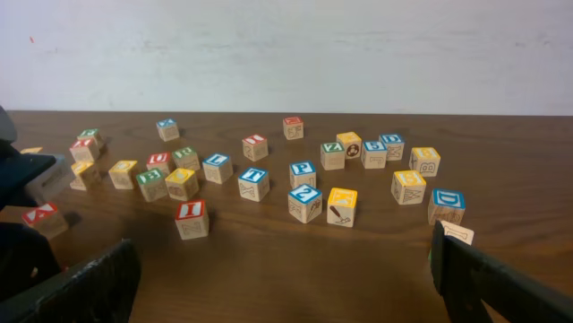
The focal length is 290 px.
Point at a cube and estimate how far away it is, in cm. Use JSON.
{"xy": [305, 196], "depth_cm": 33.3}
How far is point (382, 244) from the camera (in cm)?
30.8
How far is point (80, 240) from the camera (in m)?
0.337
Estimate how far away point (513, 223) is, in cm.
33.1
